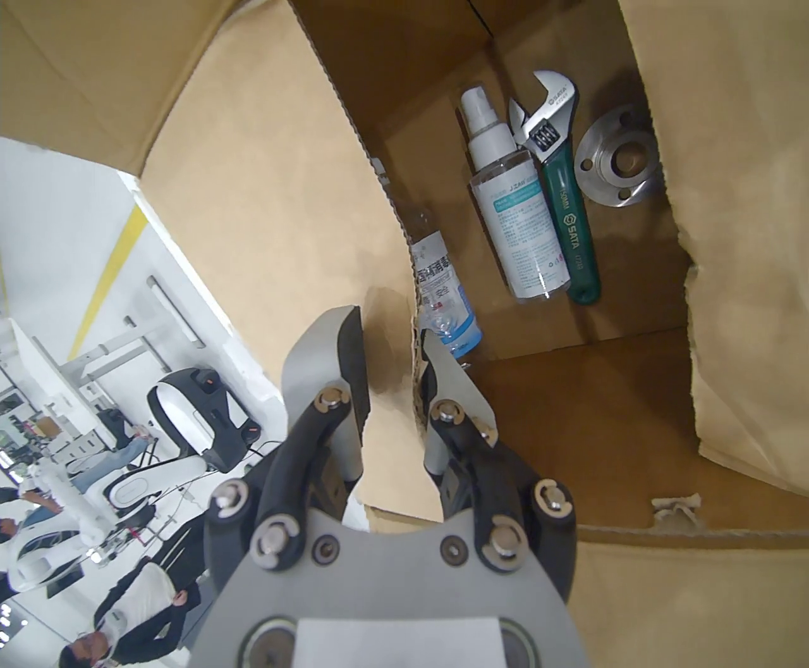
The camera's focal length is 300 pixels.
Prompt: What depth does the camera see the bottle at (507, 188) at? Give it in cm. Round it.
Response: Around 19 cm

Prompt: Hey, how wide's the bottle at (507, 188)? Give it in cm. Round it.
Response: Around 4 cm

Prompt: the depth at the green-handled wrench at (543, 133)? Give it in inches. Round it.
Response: Around 7 in

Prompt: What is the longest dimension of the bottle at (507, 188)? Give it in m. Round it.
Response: Around 0.14 m

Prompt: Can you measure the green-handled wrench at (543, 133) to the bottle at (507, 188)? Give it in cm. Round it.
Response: Around 4 cm

